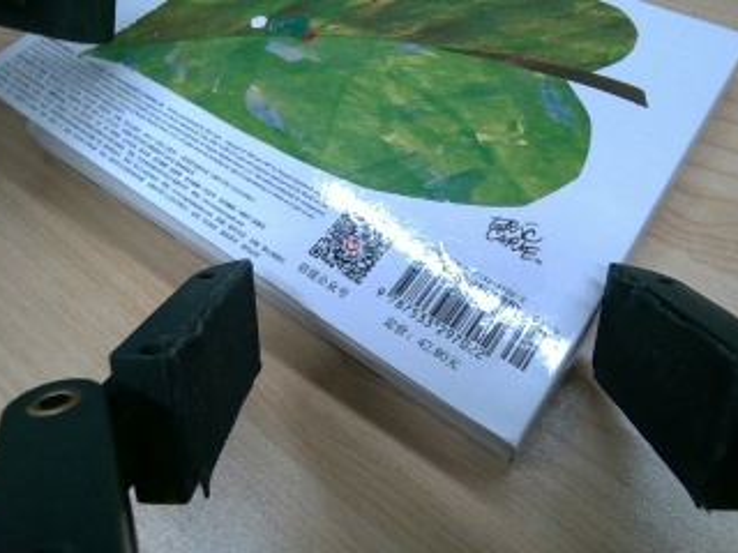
the camera and the point at (667, 222) less than 6 centimetres apart?
Options: Yes | No
No

Estimate depth: the point at (614, 300).
Options: 16.0 centimetres | 31.0 centimetres | 8.3 centimetres | 59.9 centimetres
8.3 centimetres

Is the point at (400, 88) less than 8 centimetres from the camera?
Options: Yes | No
No

Estimate the camera's range to the point at (676, 266).
Options: 46.1 centimetres | 11.6 centimetres | 29.1 centimetres | 18.4 centimetres
11.6 centimetres

